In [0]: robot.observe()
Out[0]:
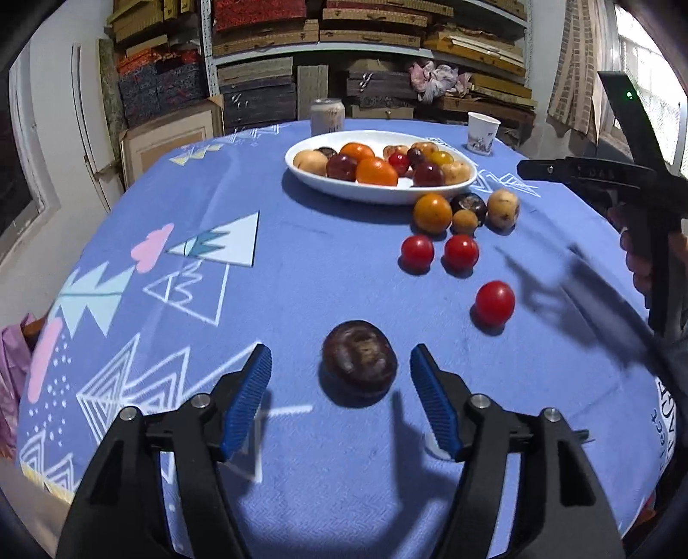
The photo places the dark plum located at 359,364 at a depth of 5.0 inches.
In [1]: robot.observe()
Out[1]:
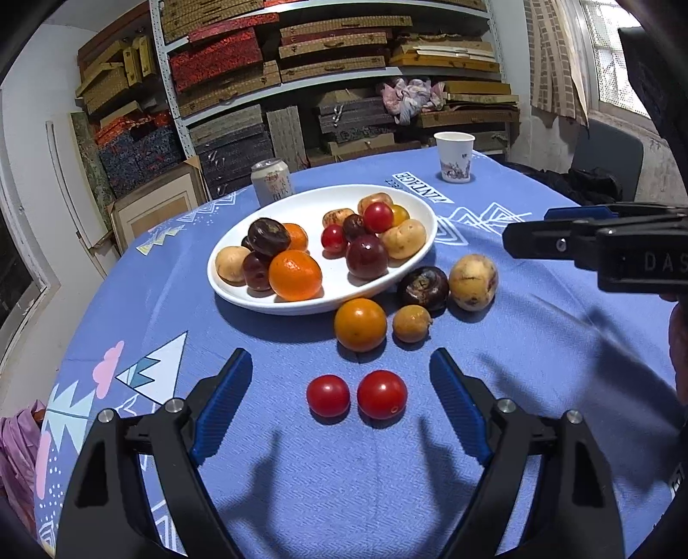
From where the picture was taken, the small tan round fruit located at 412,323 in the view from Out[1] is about 7.0 inches away.
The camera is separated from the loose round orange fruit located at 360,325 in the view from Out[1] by 6.9 inches.
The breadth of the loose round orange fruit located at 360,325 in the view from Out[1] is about 1.4 inches.
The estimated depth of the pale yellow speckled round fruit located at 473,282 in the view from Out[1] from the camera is 7.0 inches.
